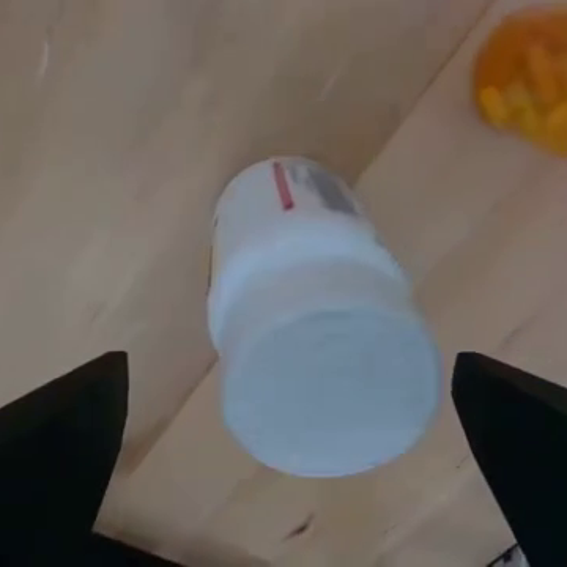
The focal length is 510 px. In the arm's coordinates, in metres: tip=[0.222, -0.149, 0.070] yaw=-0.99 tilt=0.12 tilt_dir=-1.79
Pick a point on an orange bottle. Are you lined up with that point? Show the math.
Orange bottle: at (541, 77)
Where the gripper would land: (299, 378)
Offset right in the image ≈ 0.064 m
Offset up in the image ≈ 0.058 m
Image right, in the arm's axes = (cos(yaw), sin(yaw)) = (cos(-0.99), sin(-0.99)) = (0.549, -0.836)
Image up, in the arm's axes = (-sin(yaw), cos(yaw)) = (0.836, 0.549)
Move = offset right * image right + offset up * image up = 0.064 * (0.549, -0.836) + 0.058 * (0.836, 0.549) = (0.084, -0.022) m
Target = tip + move = (0.222, -0.149) + (0.084, -0.022) = (0.306, -0.171) m
Length of the move = sqrt(0.084^2 + (-0.022)^2) = 0.087 m
Lined up (within 0.02 m)? 0.087 >= 0.02, so no
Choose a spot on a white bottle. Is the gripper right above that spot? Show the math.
White bottle: at (320, 328)
Where the gripper would land: (299, 378)
Offset right in the image ≈ 0.003 m
Offset up in the image ≈ 0.016 m
Image right, in the arm's axes = (cos(yaw), sin(yaw)) = (cos(-0.99), sin(-0.99)) = (0.549, -0.836)
Image up, in the arm's axes = (-sin(yaw), cos(yaw)) = (0.836, 0.549)
Move = offset right * image right + offset up * image up = 0.003 * (0.549, -0.836) + 0.016 * (0.836, 0.549) = (0.015, 0.006) m
Target = tip + move = (0.222, -0.149) + (0.015, 0.006) = (0.237, -0.143) m
Length of the move = sqrt(0.015^2 + 0.006^2) = 0.016 m
Lined up (within 0.02 m)? 0.016 < 0.02, so yes
